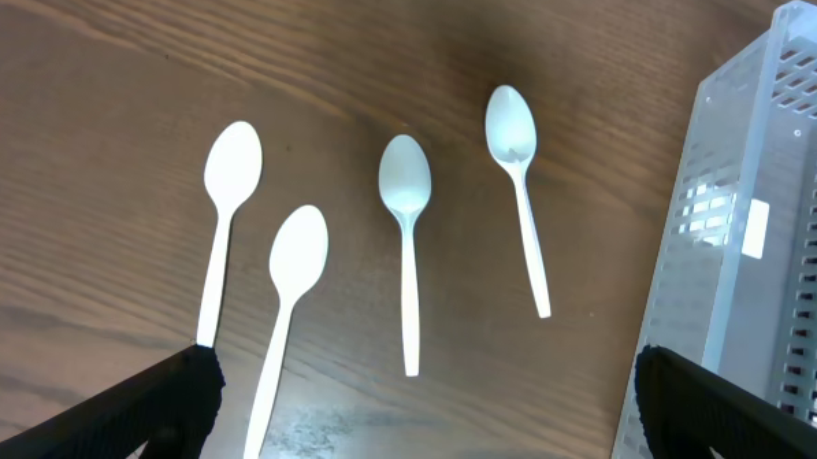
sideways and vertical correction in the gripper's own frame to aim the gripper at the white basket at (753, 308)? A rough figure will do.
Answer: Right: 0.25 meters, down: 0.14 meters.
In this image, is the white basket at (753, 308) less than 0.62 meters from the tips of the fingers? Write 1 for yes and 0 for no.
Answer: 1
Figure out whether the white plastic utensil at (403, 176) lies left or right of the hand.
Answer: Left.
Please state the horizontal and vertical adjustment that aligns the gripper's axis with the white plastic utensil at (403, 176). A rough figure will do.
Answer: Left: 0.01 meters, down: 0.04 meters.
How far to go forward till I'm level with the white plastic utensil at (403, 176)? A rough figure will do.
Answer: 0.23 meters.
